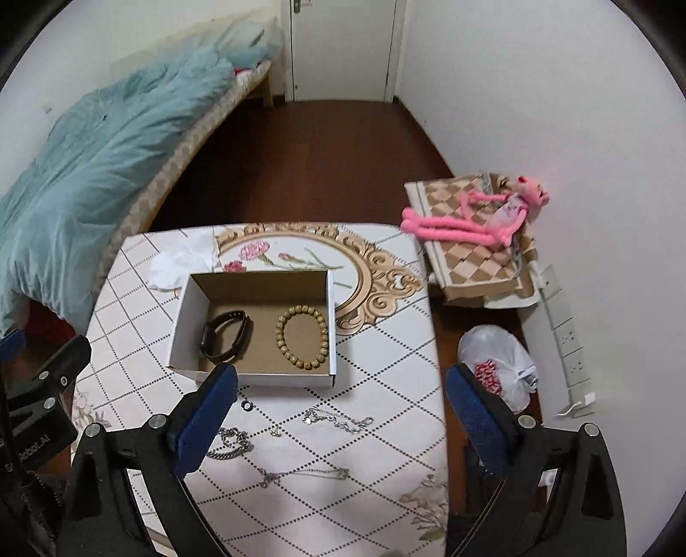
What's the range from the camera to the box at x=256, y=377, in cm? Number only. 23.9
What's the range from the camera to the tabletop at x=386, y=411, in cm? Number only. 28.3
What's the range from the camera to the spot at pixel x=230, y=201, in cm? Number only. 110.8
